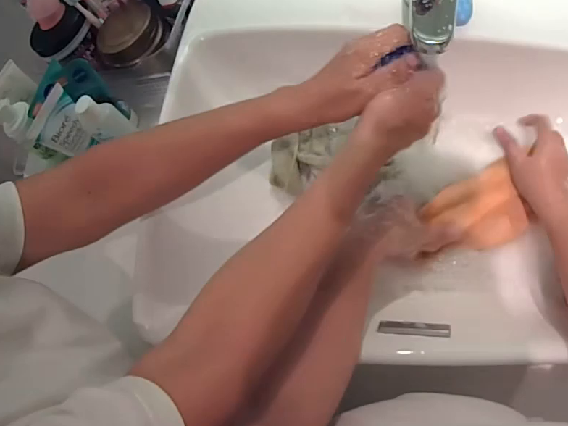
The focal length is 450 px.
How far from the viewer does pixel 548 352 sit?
0.347 metres

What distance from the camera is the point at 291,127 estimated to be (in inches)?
15.61

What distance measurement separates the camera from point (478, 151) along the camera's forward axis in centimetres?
52.2

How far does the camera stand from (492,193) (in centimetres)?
46.3

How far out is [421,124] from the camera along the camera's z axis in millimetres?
360

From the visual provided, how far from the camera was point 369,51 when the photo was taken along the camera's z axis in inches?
14.28

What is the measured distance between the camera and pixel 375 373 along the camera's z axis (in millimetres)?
544

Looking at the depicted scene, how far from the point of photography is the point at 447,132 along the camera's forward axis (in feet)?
1.787

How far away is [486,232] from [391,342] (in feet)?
0.597

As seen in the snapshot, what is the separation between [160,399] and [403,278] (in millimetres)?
336

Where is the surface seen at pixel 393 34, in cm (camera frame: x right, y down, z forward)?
(8.8, -16.0, 36.7)

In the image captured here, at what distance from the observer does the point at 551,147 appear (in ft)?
1.393

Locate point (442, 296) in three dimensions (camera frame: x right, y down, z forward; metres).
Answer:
(0.174, 0.093, 0.465)

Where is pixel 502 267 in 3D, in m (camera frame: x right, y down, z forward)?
(0.251, 0.063, 0.470)
